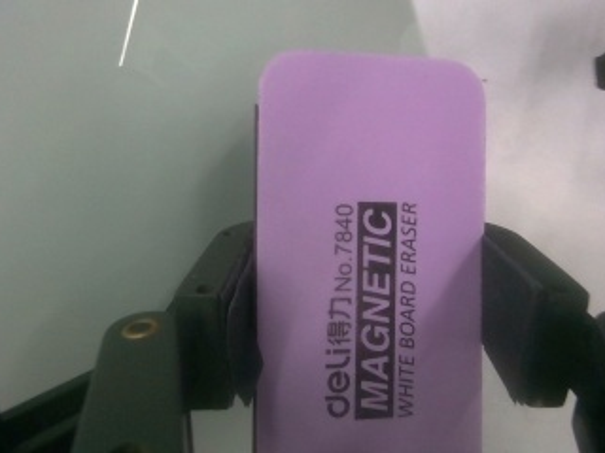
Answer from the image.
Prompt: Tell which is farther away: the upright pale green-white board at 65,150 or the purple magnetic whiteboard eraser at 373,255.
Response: The upright pale green-white board

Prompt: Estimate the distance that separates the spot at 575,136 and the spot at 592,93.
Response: 1.7 inches

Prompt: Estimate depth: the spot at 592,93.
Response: 10.5 inches

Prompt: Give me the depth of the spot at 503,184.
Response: 9.6 inches

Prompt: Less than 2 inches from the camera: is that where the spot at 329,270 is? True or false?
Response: False

